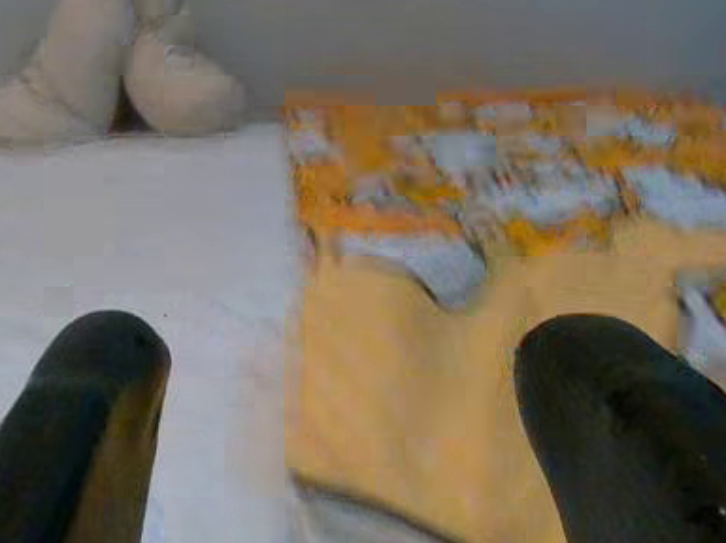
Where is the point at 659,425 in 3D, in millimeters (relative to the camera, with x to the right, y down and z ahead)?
(28, 15, 77)

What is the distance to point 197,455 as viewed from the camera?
16.62 inches

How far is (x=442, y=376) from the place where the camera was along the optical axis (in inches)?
17.96

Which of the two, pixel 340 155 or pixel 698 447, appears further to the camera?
pixel 340 155

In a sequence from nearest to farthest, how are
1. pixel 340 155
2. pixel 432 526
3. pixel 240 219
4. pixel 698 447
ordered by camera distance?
pixel 698 447, pixel 432 526, pixel 240 219, pixel 340 155

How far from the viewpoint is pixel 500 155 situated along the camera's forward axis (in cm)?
106.6

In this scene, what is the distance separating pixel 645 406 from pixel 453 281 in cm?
48.1

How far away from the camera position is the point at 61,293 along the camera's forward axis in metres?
0.641

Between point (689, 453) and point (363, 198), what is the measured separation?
80.7 centimetres

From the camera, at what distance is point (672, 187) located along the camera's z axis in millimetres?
896

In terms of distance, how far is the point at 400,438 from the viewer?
404 mm

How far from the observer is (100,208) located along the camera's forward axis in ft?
2.877

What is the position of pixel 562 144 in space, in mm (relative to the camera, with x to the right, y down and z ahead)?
(279, -179, 1123)

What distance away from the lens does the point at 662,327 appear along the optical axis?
0.540 meters

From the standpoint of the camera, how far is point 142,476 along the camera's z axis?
0.295 ft

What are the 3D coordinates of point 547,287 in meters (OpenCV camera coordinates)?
(0.136, 0.013, 0.589)

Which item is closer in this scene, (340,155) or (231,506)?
(231,506)

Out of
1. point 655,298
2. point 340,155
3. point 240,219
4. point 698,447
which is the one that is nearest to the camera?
point 698,447

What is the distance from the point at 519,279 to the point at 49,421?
55.1cm

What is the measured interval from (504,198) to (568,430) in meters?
0.783

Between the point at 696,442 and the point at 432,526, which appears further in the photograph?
the point at 432,526

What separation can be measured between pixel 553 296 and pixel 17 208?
63.4cm

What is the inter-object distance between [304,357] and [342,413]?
5.7 centimetres
